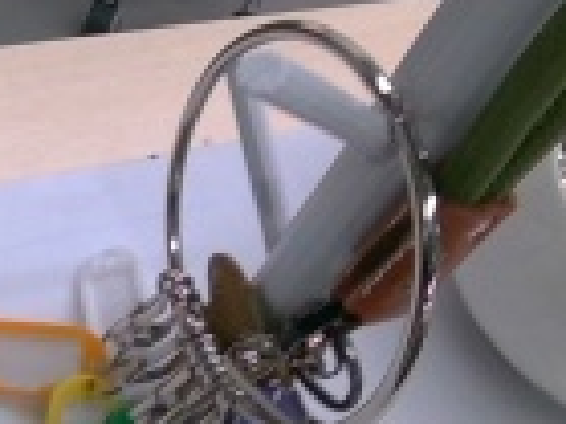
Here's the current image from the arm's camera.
Query: What's the depth of the spot at pixel (128, 38) in this frame? I need it in cm. No need to be exact.
Result: 39 centimeters
Query: Please report the distance between the lens and the spot at pixel (225, 324). I need it in cm. No need to be exact.
Result: 22 centimeters
Query: How far is the spot at pixel (392, 226) away from the spot at pixel (344, 315)? I need it in cm. No need to be exact.
Result: 2 centimeters
